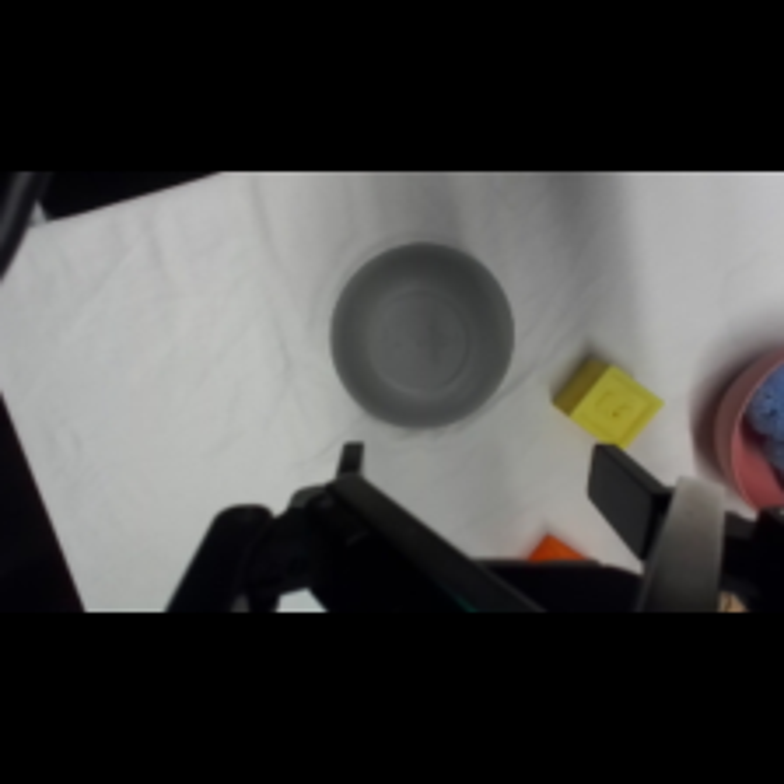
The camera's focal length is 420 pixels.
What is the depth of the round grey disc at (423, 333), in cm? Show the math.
Actual size ≈ 16.2 cm
Edge pixels: (358, 399), (487, 270)
Size in pixels = √((487 − 358)² + (399 − 270)²) = 182 px
Depth = focal length × actual size ÷ size in pixels = 420 × 16.2 ÷ 182 = 37.4 cm
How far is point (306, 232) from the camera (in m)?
0.397
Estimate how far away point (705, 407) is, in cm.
39.5
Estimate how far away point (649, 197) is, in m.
0.370
